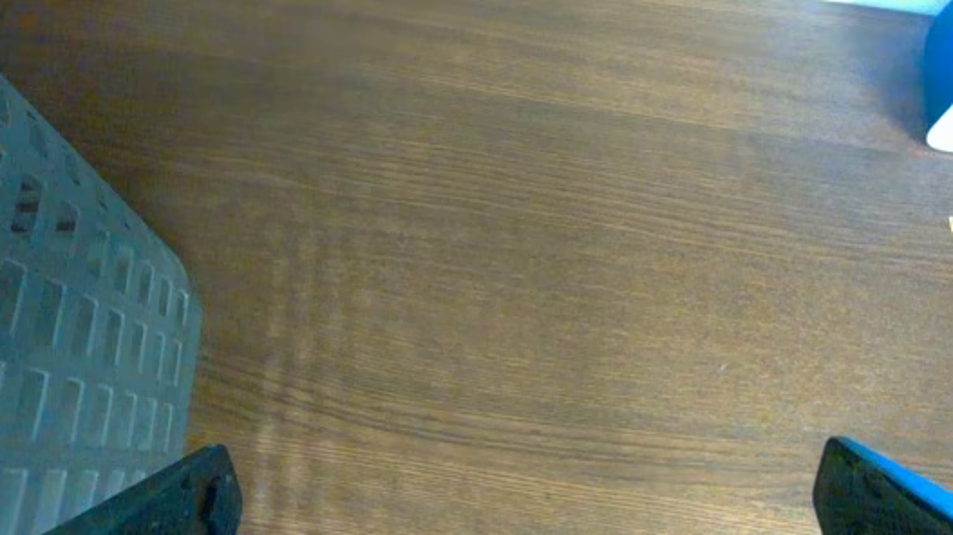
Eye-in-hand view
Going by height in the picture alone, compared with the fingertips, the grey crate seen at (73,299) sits higher.
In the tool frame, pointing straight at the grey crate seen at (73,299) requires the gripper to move down.
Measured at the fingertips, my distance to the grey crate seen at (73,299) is 27 cm.
